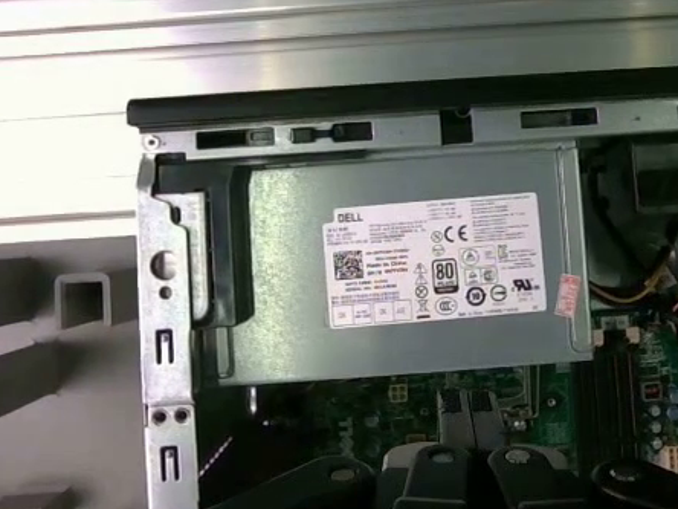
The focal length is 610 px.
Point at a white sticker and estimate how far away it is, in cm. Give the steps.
Location: (435, 260)
Opposite edges: (326, 269), (541, 252)
Span in pixels = sqrt((541 - 326)^2 + (269 - 252)^2) = 216 px
Actual span ≈ 7.7 cm
Distance from the camera = focal length * actual span / span in pixels = 610 * 7.7 / 216 = 21.7 cm
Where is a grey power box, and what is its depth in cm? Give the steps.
Location: (405, 262)
Opposite edges: (254, 273), (582, 252)
Span in pixels = sqrt((582 - 254)^2 + (273 - 252)^2) = 329 px
Actual span ≈ 11.7 cm
Distance from the camera = focal length * actual span / span in pixels = 610 * 11.7 / 329 = 21.7 cm
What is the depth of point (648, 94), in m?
0.210
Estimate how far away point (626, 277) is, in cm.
36.4
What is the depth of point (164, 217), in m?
0.201
